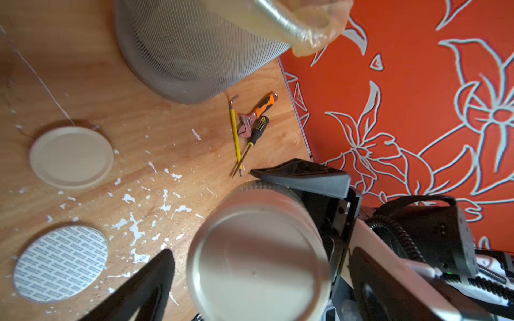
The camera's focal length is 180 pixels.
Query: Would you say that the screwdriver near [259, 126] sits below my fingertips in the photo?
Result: no
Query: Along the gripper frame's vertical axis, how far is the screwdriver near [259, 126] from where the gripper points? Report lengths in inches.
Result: 2.6 inches down
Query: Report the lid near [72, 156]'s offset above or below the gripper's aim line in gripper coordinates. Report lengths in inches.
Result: 0.9 inches down
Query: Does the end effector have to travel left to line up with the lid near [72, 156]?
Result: yes
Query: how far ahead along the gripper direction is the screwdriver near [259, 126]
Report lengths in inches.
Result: 15.9 inches
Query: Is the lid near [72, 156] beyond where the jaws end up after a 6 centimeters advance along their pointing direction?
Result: yes
